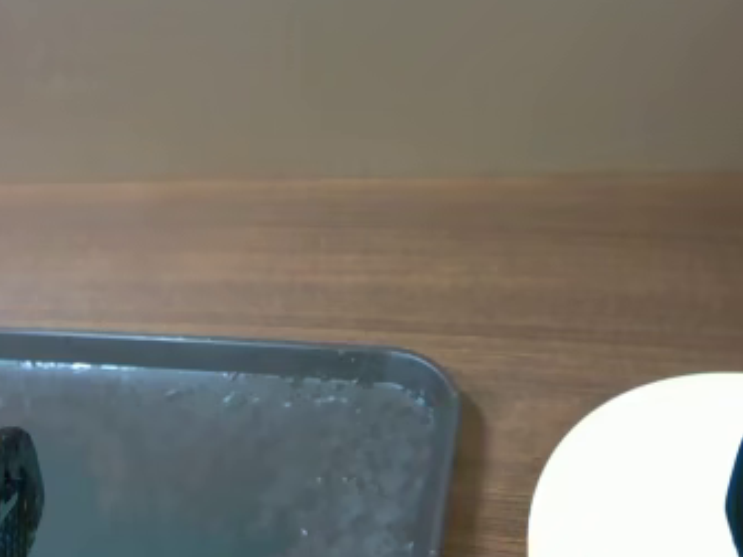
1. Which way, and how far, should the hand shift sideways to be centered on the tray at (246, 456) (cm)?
left by 6.9
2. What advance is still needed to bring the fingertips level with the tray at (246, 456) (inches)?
7.6
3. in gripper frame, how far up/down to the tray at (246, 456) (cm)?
down by 18.6
